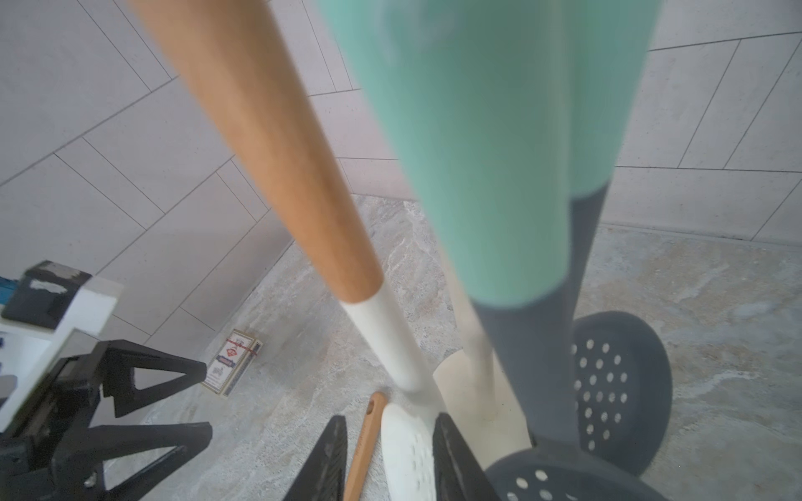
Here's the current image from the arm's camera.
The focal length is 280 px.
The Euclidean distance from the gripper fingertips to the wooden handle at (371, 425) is 26 centimeters.
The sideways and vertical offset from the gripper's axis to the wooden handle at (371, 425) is 2 centimeters left and 21 centimeters down.
